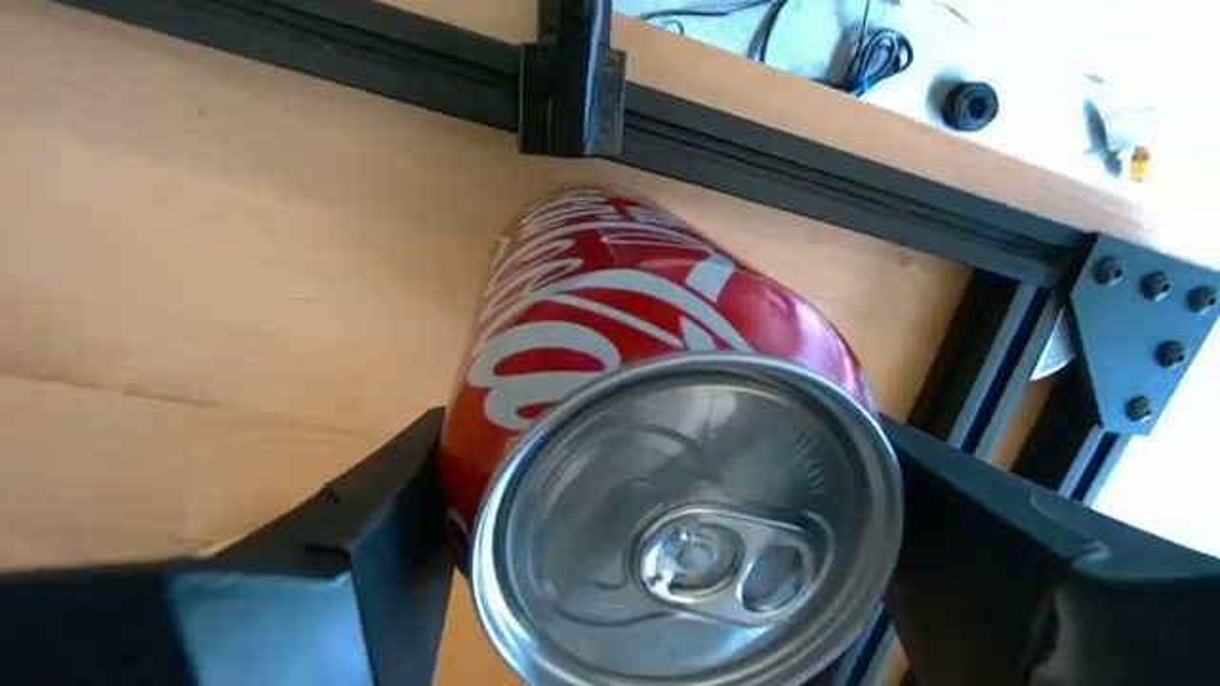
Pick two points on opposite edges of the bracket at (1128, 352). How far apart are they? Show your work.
Physical size ≈ 5.9 cm
Edges: (1104, 429), (1160, 255)
Apparent size = sqrt((1160 - 1104)^2 + (429 - 255)^2) = 183 px
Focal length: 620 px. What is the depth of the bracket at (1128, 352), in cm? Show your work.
Depth = focal length * physical size / apparent size = 620 * 5.9 / 183 = 20.0 cm
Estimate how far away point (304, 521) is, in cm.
6.7
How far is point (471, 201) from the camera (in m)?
0.180
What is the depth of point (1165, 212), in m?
0.213
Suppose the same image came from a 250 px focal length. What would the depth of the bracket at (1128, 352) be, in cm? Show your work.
Depth = focal length * physical size / apparent size = 250 * 5.9 / 183 = 8.1 cm
